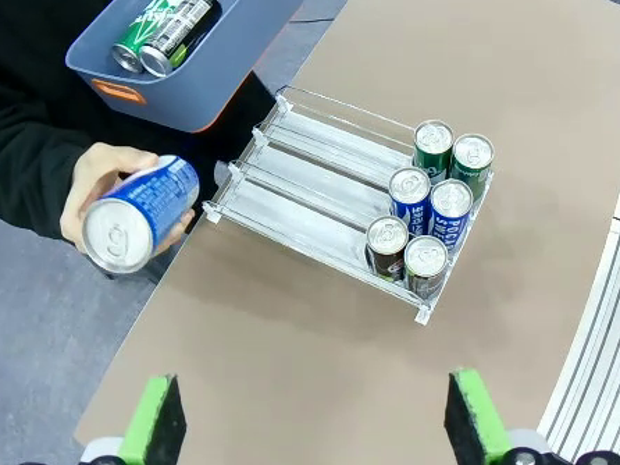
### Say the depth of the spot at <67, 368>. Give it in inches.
66.5 inches

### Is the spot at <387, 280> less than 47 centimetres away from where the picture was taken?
no

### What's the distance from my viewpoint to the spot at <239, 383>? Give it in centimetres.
68.5 centimetres

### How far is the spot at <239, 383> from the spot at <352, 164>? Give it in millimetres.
374 millimetres

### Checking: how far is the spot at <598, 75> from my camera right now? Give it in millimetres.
770 millimetres

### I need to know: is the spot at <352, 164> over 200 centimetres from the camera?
no

